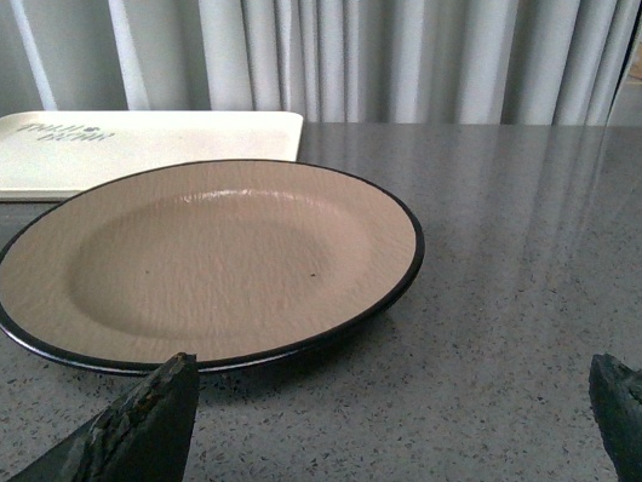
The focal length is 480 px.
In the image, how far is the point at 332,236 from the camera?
308 mm

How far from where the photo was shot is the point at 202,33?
632 millimetres

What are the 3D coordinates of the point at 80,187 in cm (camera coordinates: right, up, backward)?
(-22.2, 5.0, -45.7)

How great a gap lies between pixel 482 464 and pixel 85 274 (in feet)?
0.716

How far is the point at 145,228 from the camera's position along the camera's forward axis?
1.035ft

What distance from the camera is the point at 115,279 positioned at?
271 millimetres

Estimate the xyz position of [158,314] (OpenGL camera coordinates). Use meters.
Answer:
(-0.083, -0.038, -0.250)

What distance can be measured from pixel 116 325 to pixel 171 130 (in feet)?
1.448

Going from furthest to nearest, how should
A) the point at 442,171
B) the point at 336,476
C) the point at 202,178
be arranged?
the point at 442,171, the point at 202,178, the point at 336,476

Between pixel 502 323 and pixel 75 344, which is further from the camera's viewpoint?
pixel 502 323

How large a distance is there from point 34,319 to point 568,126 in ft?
2.261

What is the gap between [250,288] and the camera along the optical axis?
0.888 feet

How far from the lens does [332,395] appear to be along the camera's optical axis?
0.226 m

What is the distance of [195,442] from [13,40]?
689 millimetres

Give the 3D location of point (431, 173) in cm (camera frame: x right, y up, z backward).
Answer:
(11.5, 6.9, -49.7)

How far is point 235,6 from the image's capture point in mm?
601

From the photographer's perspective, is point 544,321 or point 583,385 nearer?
point 583,385

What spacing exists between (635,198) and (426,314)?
0.293 m

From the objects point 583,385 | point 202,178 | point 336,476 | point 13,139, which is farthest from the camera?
point 13,139

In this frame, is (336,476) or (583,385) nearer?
(336,476)

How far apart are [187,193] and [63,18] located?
462 millimetres

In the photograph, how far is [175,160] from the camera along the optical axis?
0.529m

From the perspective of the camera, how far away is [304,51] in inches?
24.68
